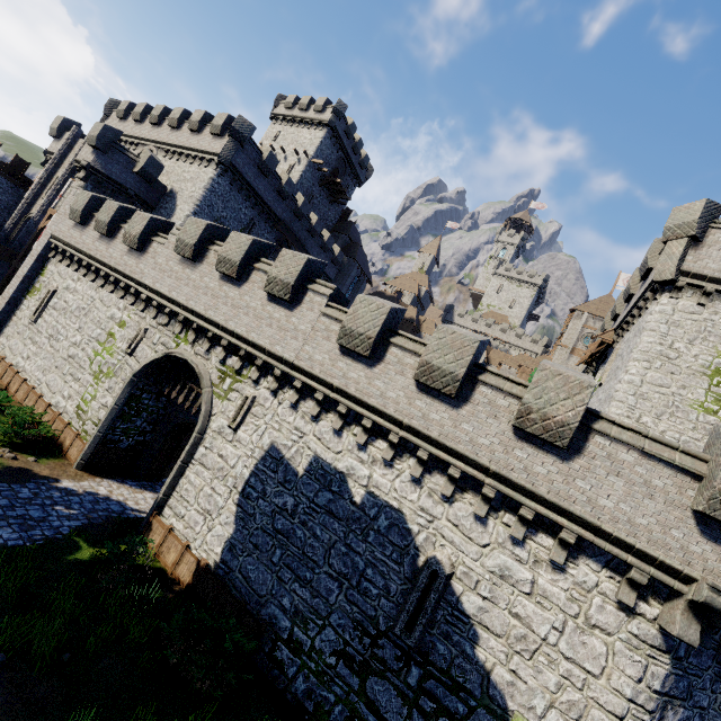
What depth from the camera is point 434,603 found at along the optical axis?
9562 millimetres

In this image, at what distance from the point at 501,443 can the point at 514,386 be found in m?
1.61

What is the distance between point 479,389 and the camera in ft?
34.1

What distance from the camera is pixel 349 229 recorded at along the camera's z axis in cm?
5119

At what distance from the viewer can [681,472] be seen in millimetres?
8320

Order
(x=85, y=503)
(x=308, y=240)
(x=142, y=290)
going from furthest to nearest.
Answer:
(x=308, y=240), (x=142, y=290), (x=85, y=503)

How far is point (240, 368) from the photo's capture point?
14203mm

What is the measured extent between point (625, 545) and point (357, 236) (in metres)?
51.9

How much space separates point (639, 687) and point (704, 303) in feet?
50.1

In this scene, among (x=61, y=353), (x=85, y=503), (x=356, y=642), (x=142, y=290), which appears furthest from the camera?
(x=61, y=353)

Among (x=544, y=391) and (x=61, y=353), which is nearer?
(x=544, y=391)

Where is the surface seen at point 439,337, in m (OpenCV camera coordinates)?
(2.36, -0.69, 10.73)

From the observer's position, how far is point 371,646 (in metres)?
9.88

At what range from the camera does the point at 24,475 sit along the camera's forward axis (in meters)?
13.5

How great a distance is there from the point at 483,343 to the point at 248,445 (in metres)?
8.87

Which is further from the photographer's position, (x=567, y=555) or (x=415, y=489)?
(x=415, y=489)

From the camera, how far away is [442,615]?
375 inches

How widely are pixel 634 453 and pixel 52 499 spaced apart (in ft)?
60.7

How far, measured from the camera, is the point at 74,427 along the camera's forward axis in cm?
1664

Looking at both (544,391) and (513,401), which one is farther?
(513,401)

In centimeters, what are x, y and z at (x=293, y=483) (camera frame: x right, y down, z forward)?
(-225, 414, 1209)

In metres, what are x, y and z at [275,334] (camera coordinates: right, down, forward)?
(-3.19, -0.99, 13.54)

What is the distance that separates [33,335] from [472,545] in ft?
80.6
